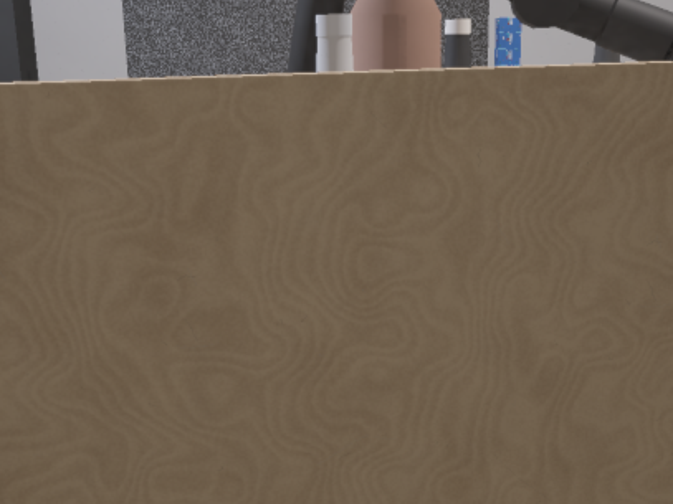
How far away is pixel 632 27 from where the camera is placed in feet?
2.550

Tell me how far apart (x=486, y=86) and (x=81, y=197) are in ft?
0.640

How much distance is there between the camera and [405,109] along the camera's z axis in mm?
351

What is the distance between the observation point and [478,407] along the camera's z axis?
1.316 ft

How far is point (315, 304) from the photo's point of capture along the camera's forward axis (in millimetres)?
368

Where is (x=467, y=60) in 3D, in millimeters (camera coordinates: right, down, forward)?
(159, -234, 909)

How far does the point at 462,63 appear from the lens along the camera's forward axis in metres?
0.906

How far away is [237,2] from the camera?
1611 mm

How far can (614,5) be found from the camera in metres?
0.781

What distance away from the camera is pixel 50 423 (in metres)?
0.358

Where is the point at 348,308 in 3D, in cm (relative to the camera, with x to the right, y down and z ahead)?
(0.6, 2.8, 37.2)

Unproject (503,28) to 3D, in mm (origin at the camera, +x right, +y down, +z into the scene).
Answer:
(559, -747, 2495)

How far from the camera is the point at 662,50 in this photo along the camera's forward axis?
0.777m
